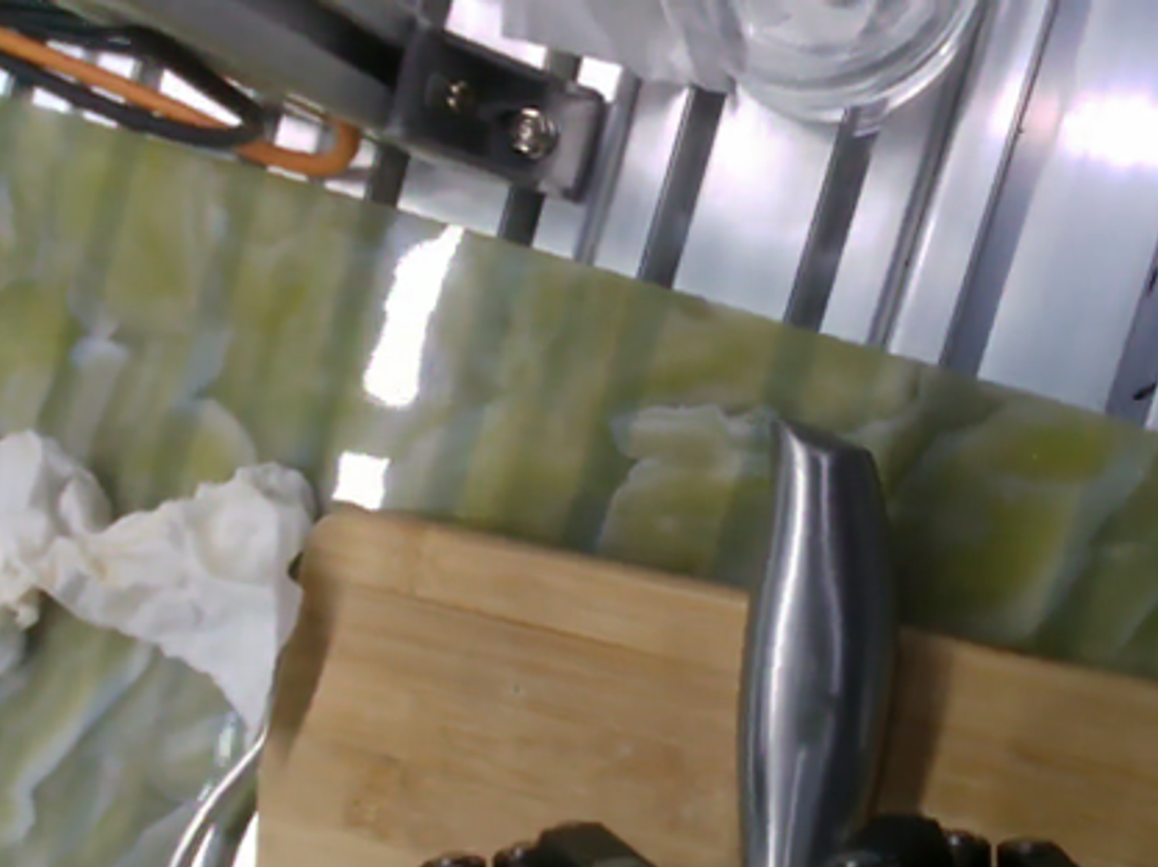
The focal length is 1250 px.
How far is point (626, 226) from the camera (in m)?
0.320
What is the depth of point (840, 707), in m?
0.257
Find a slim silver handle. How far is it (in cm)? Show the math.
Location: (817, 676)
Endpoints: (744, 648), (891, 660)
Span in the image = sqrt((891 - 744)^2 + (660 - 648)^2) = 147 px
Actual span: about 3.1 cm
Depth = focal length * actual span / span in the image = 1250 * 3.1 / 147 = 26.4 cm
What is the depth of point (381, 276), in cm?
33.3
